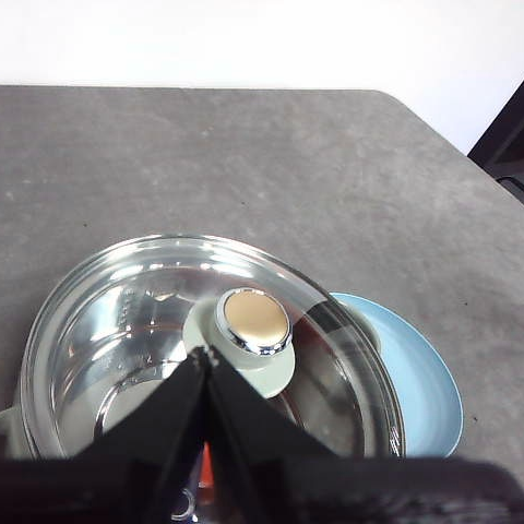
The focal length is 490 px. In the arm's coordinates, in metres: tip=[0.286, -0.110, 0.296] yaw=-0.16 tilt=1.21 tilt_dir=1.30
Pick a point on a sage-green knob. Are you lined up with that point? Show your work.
Sage-green knob: at (253, 326)
Where the gripper would land if lowered straight down: below the image
Offset right in the image ≈ 0.052 m
Offset up in the image ≈ 0.096 m
Image right, in the arm's axes = (cos(yaw), sin(yaw)) = (cos(-0.16), sin(-0.16)) = (0.987, -0.159)
Image up, in the arm's axes = (-sin(yaw), cos(yaw)) = (0.159, 0.987)
Move = offset right × image right + offset up × image up = 0.052 × (0.987, -0.159) + 0.096 × (0.159, 0.987) = (0.067, 0.086) m
Goal = tip + move = (0.286, -0.110) + (0.067, 0.086) = (0.353, -0.024) m
Distance to move = √(0.067² + 0.086²) = 0.109 m
Lined up (within 0.02 m)? 0.109 ≥ 0.02, so no
